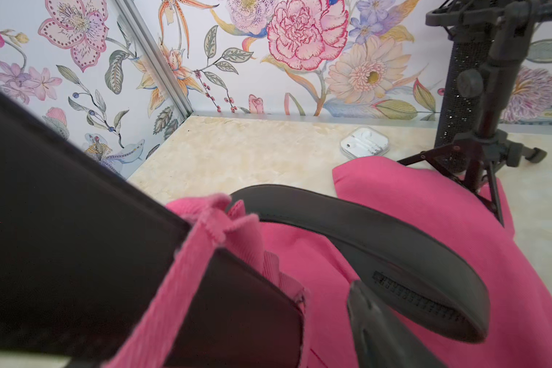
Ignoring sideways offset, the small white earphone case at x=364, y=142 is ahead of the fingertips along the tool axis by 11.6 in.
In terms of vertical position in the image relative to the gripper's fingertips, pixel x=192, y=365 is further down.
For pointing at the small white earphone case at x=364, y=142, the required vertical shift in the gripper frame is down.
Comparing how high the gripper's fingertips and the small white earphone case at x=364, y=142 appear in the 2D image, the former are lower.
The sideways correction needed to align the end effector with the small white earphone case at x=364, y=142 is 6.8 in right.
